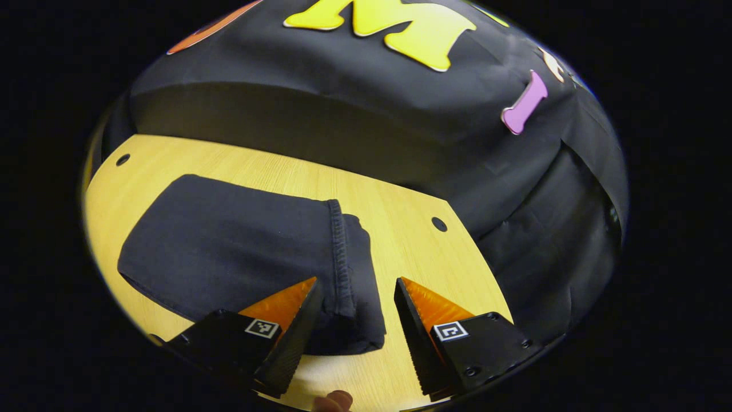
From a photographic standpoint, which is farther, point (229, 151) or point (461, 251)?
point (461, 251)

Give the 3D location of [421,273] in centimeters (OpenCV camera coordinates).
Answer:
(9.8, 12.5, 29.4)

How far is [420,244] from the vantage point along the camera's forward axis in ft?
1.16

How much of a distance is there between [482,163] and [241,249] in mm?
611

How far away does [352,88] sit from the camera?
26.2cm

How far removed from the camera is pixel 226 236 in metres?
0.17

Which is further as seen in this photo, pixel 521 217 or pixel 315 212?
pixel 521 217

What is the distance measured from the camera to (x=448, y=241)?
41.3 cm

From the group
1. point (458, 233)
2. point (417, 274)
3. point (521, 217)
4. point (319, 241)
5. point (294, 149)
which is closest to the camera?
point (319, 241)

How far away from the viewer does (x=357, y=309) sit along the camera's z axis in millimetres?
186

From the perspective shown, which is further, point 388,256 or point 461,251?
point 461,251

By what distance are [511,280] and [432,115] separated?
0.85 meters

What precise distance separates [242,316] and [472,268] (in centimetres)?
46.6

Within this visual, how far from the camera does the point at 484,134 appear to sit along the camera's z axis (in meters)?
0.37

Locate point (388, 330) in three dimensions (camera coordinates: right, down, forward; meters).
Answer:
(0.029, 0.174, 0.186)

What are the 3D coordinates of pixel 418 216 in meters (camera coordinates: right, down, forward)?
(0.131, 0.016, 0.435)

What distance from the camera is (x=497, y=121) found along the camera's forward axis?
0.33 meters

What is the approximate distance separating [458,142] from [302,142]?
0.37 metres

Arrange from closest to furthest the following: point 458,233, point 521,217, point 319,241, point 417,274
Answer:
point 319,241, point 417,274, point 458,233, point 521,217

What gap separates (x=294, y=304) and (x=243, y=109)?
379 mm

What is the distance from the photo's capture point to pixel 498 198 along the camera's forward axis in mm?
589

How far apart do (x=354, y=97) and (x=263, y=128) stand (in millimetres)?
196

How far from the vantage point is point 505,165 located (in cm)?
46.8
